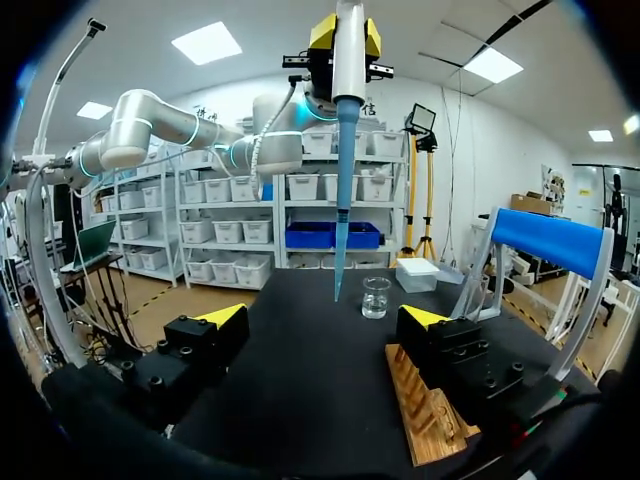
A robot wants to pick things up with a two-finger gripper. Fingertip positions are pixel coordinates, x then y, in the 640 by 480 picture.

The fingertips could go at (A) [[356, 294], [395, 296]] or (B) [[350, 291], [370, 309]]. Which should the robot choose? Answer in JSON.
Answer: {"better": "A", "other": "slips"}

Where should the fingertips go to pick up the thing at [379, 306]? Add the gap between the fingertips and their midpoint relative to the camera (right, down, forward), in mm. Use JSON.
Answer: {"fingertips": [[358, 293], [393, 295]], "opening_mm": 83, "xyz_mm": [119, 138, 460]}

